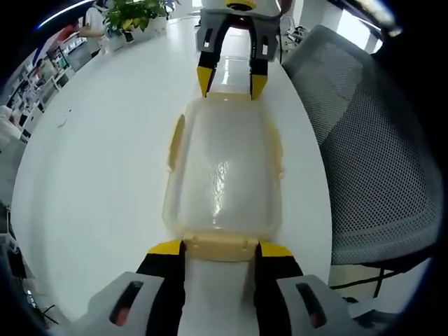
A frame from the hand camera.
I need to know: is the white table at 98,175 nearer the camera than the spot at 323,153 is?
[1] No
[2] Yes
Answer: [2] Yes
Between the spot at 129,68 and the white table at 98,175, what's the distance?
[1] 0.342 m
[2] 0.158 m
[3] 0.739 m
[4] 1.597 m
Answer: [1] 0.342 m
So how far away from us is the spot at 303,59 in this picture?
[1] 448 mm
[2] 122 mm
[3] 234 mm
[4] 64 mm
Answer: [3] 234 mm
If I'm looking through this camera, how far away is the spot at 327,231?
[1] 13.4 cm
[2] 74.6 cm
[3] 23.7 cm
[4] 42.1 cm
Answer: [1] 13.4 cm
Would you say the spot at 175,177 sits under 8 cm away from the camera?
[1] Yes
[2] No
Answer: [2] No
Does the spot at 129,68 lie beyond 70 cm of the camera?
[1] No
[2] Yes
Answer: [1] No
